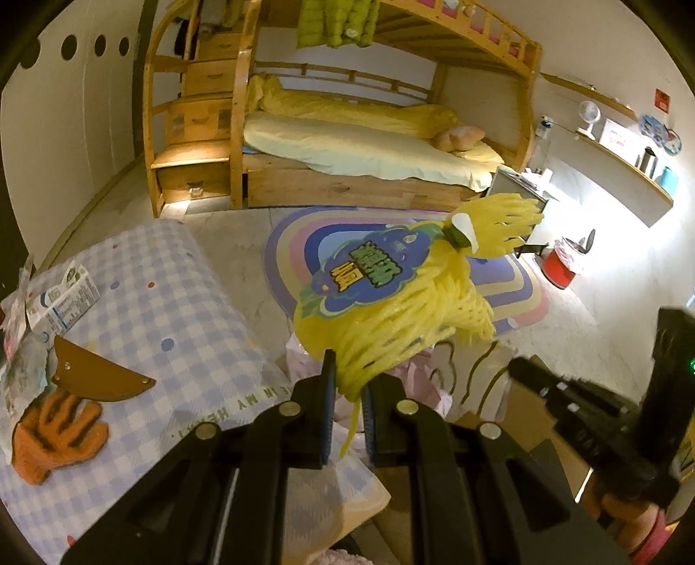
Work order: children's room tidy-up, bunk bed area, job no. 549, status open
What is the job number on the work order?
Job no. 549

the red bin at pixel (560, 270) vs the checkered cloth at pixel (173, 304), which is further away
Measured from the camera, the farther of the red bin at pixel (560, 270) and the checkered cloth at pixel (173, 304) is the red bin.

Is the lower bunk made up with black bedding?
No, the bedding on the lower bunk is yellow.

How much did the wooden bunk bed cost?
I can't tell the bunk bed's price from a photo.

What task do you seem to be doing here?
I seem to be clearing up, holding a crumpled yellow item over a pink plastic bag.

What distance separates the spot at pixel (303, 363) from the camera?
The estimated depth of the spot at pixel (303, 363) from the camera is 0.387 m.

